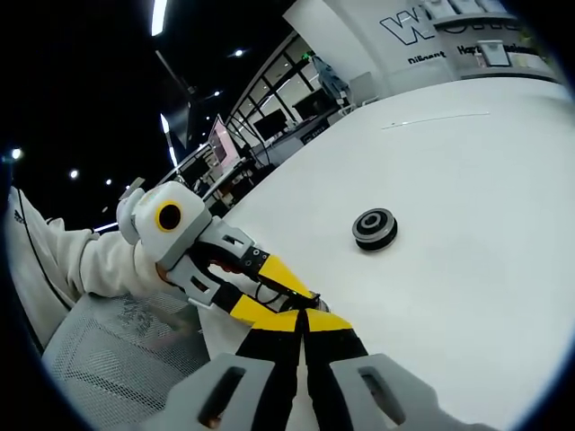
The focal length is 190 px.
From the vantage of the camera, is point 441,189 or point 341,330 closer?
point 341,330

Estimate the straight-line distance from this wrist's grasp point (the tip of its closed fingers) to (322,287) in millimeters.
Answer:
47

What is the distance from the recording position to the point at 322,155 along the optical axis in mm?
527

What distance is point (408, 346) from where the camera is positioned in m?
0.083

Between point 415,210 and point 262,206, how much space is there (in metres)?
0.379

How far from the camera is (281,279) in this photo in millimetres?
143

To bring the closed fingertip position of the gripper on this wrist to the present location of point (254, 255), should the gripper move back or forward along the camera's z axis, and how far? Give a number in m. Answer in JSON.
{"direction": "forward", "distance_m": 0.032}

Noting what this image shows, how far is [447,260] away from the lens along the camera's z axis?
0.350 feet

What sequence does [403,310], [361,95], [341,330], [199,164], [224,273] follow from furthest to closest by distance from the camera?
[199,164], [361,95], [224,273], [403,310], [341,330]

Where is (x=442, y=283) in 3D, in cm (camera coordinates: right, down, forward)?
(10.2, 4.4, 9.9)

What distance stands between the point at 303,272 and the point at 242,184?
12.057ft

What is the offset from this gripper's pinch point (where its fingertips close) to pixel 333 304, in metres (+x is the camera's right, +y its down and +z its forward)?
(0.028, 0.009, 0.020)

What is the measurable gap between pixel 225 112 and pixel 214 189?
5.112 metres

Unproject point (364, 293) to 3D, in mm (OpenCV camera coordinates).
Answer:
(54, 58, 137)

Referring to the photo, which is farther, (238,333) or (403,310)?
(238,333)

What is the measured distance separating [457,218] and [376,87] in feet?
7.977

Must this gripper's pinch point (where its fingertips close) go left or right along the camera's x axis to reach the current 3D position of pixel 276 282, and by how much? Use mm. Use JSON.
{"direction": "left", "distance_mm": 19}

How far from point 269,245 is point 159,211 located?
0.185m

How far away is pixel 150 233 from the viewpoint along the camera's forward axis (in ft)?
0.419

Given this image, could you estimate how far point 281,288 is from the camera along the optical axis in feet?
0.481

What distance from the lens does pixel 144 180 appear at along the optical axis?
3.914m

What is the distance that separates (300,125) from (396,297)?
8.583 ft

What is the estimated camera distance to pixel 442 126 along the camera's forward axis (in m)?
0.250

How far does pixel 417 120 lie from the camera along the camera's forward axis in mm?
333

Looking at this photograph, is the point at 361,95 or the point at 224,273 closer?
the point at 224,273

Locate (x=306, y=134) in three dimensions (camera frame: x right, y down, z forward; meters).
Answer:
(0.131, -1.038, 2.120)

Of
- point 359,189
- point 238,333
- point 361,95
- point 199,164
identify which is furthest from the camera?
point 199,164
